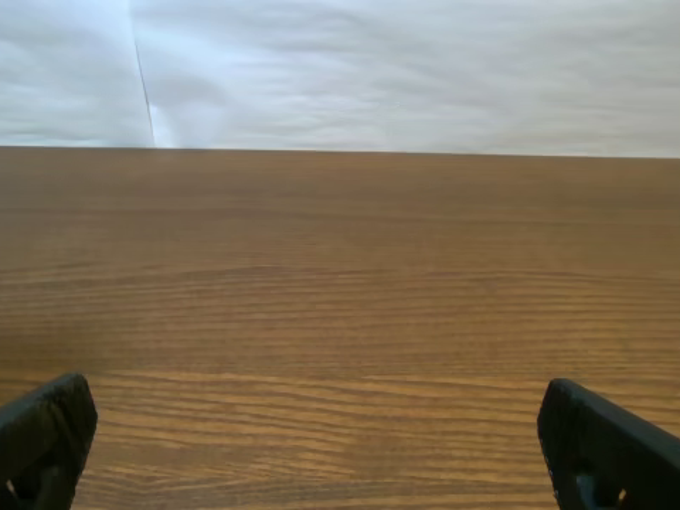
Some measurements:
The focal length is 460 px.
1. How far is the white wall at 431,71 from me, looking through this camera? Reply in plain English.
In camera coordinates, the white wall at 431,71 has a depth of 559 millimeters.
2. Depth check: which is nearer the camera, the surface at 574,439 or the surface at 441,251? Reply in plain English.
In this photo, of the surface at 574,439 and the surface at 441,251, the one closer to the camera is the surface at 574,439.
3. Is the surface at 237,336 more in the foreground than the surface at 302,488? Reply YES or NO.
NO
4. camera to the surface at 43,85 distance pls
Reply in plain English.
Along the camera's viewing axis, the surface at 43,85 is 561 millimeters out.
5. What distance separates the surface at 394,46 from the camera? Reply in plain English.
The camera is separated from the surface at 394,46 by 541 millimeters.
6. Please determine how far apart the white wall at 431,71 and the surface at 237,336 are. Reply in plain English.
The estimated distance from the surface at 237,336 to the white wall at 431,71 is 401 millimeters.
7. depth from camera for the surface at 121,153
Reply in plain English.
The distance between the lens and the surface at 121,153 is 589 millimeters.
